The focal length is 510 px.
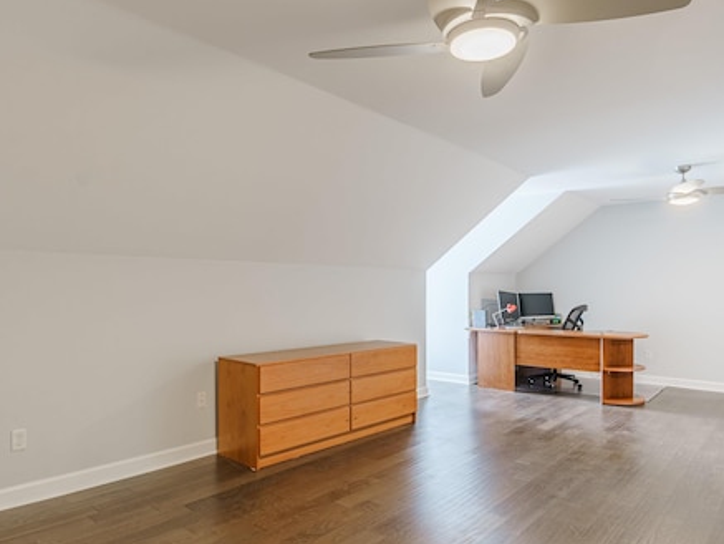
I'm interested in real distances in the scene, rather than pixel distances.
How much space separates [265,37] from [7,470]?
279 cm

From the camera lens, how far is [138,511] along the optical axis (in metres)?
2.78

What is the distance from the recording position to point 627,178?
5639 millimetres

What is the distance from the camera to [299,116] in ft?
10.5

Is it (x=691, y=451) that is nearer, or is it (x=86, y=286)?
(x=86, y=286)

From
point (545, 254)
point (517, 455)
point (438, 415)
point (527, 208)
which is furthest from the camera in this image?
point (545, 254)

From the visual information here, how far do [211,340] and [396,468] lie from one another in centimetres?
167

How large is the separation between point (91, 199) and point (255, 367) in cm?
148

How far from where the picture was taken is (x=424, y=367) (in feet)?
20.0

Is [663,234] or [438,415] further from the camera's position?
[663,234]

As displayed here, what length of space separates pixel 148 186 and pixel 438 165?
240cm

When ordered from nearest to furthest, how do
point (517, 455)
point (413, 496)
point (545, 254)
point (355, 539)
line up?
point (355, 539)
point (413, 496)
point (517, 455)
point (545, 254)

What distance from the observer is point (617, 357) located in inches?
232

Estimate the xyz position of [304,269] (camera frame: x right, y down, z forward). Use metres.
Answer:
(-0.54, -0.02, 4.64)

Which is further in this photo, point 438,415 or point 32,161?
point 438,415

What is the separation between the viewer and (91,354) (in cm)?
318

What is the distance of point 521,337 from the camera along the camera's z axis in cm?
646

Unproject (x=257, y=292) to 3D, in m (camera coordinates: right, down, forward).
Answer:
(-0.88, 0.18, 4.21)

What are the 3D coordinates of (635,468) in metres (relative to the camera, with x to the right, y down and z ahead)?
(1.92, 1.39, 3.67)

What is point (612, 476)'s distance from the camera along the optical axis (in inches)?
138

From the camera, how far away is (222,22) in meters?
2.31

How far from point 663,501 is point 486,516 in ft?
3.73

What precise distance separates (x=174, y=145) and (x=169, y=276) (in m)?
1.08
